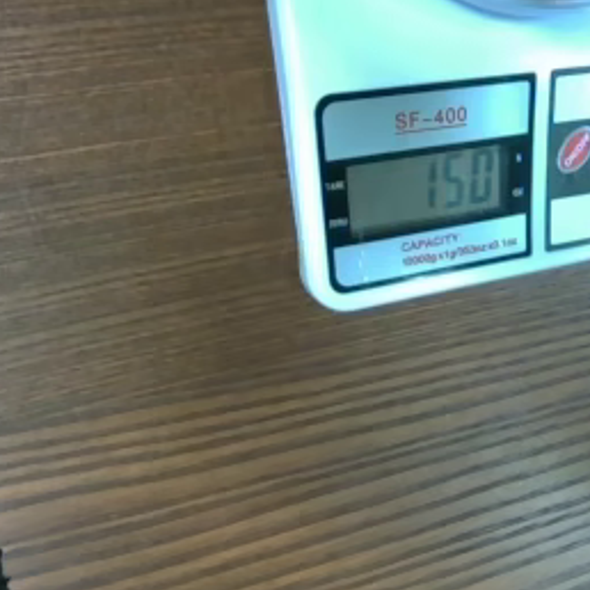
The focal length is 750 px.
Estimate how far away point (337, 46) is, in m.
0.191
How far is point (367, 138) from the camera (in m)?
0.201
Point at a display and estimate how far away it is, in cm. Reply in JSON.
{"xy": [415, 190], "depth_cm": 21.3}
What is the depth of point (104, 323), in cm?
20.7
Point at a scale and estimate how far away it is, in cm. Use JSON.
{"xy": [506, 99], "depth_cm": 21.3}
